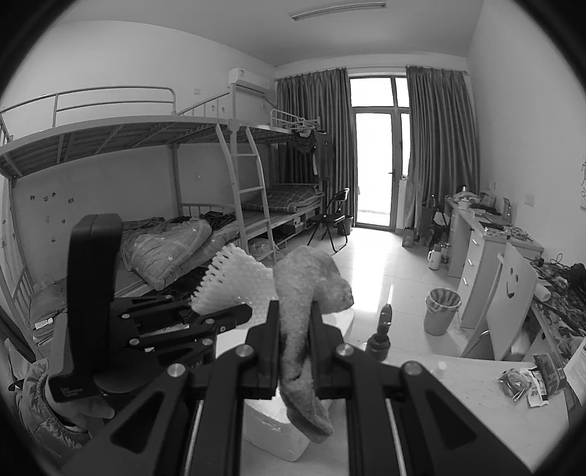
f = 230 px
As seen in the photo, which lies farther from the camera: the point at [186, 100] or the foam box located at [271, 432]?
the point at [186, 100]
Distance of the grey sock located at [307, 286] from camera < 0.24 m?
yes
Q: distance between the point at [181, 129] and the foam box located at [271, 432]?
1.95 m
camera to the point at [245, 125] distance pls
1.73 m
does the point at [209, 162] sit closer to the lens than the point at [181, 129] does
no
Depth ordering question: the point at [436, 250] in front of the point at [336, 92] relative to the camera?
yes
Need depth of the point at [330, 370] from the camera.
0.07 m
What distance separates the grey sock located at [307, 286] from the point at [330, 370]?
0.05 m
